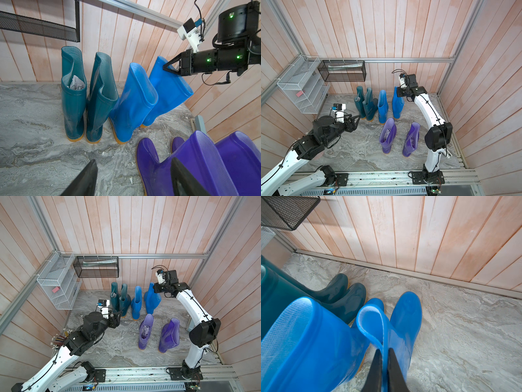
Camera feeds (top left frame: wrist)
[request] I need to know if the surface at (158, 139) is closer than 40 cm to the camera.
[reply] No
[request] Distance of the floor at (140, 133) from the lens?
[reply] The floor at (140, 133) sits about 50.8 cm away.
[request] Does the surface at (177, 128) or the surface at (91, 137) sit farther from the camera?
[reply] The surface at (177, 128) is further away.
[request] The surface at (159, 179) from the floor at (140, 133), distance?
[reply] ~23.2 cm
[request] Could you estimate how far the surface at (99, 166) is from the camera?
[reply] About 37.4 cm from the camera.
[request] Depth reading at the surface at (111, 169)?
[reply] It's roughly 37.9 cm from the lens.
[request] Depth-wise, which is further back, the surface at (12, 144) or the surface at (159, 179)?
[reply] I'd go with the surface at (12, 144).
